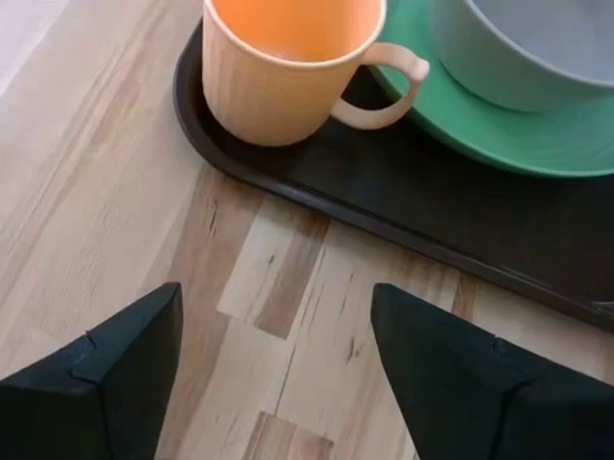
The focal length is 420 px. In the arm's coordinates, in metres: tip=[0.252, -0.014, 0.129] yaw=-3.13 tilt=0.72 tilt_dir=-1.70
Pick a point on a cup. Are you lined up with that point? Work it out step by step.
Cup: pixel (280, 64)
Spot straight below the gripper: (236, 350)
Offset right in the image ≈ 0.008 m
Offset up in the image ≈ 0.112 m
Image right, in the arm's axes = (cos(yaw), sin(yaw)) = (cos(-3.13), sin(-3.13)) = (-1.000, -0.012)
Image up, in the arm's axes = (-sin(yaw), cos(yaw)) = (0.012, -1.000)
Move = offset right · image right + offset up · image up = 0.008 · (-1.000, -0.012) + 0.112 · (0.012, -1.000) = (-0.007, -0.112) m
Target = tip + move = (0.252, -0.014) + (-0.007, -0.112) = (0.245, -0.126) m
Length of the move = √((-0.007)² + (-0.112)²) = 0.112 m
Lined up (within 0.02 m)? 0.112 ≥ 0.02, so no
